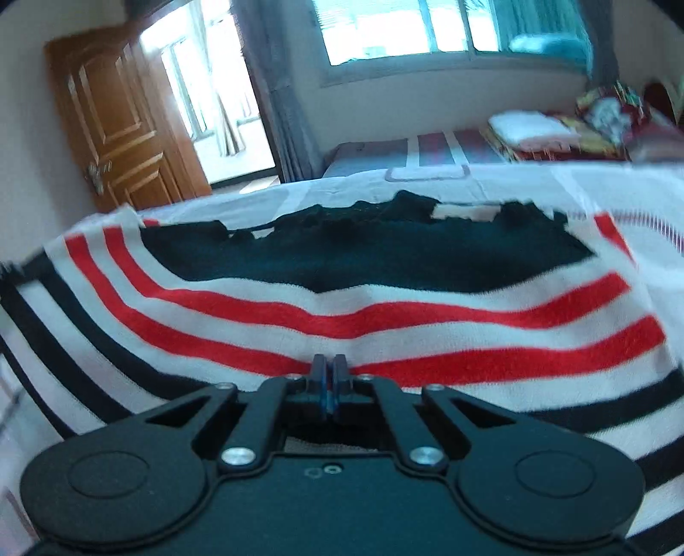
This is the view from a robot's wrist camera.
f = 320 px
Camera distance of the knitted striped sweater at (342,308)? approx. 18.2 centimetres
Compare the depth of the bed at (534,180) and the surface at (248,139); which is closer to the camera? the bed at (534,180)
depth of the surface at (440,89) approx. 140.4 centimetres
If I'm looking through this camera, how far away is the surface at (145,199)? approx. 170.0 centimetres
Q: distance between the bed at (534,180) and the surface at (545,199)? approx. 5.2 centimetres
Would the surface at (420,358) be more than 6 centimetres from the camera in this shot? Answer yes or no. yes
